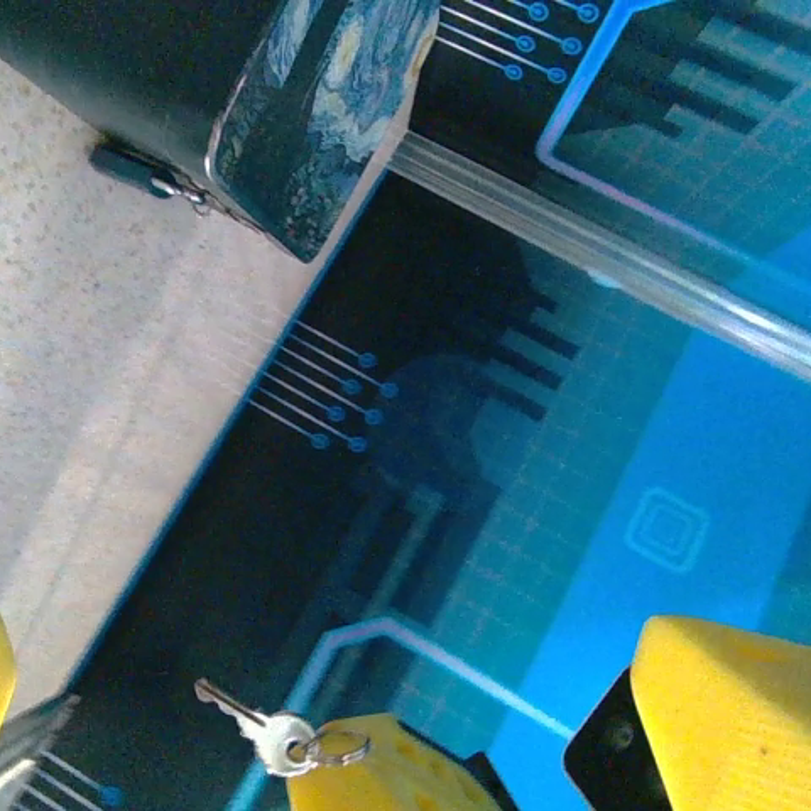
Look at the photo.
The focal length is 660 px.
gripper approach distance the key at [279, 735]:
3.1 centimetres
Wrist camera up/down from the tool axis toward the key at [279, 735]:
down
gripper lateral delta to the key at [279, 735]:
left: 0.9 centimetres
